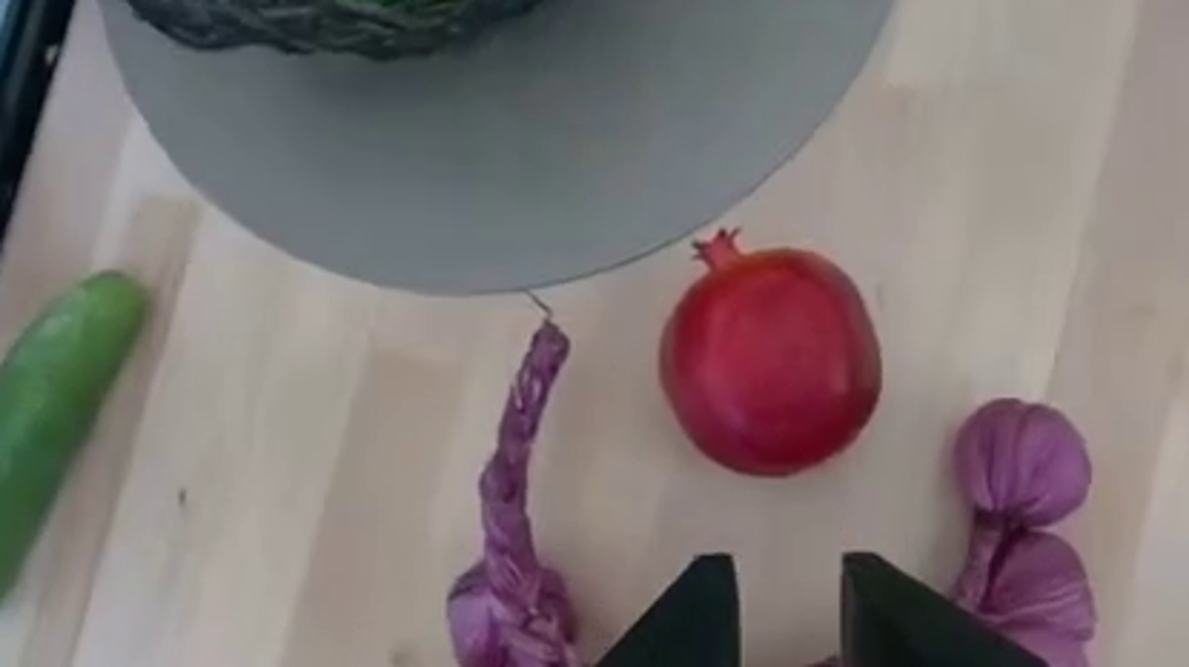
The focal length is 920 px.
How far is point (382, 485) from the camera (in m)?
0.393
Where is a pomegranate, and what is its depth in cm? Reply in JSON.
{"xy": [772, 367], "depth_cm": 30.9}
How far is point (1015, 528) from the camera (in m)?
0.332
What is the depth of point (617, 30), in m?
0.399
